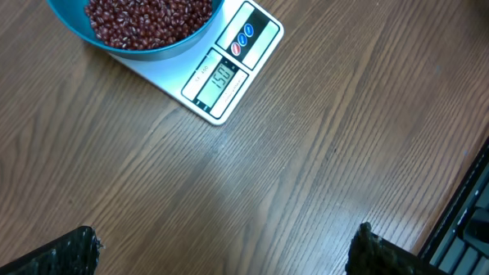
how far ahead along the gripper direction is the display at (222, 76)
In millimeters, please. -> 250 mm
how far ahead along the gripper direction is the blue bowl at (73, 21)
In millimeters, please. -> 195 mm
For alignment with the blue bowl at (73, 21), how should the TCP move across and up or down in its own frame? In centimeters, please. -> left 14.0 cm; up 7.0 cm
